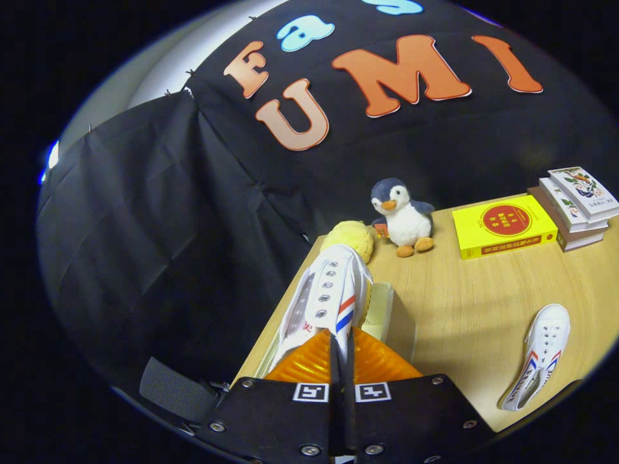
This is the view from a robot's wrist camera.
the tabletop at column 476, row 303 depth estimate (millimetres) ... 297
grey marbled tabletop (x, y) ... Not visible.
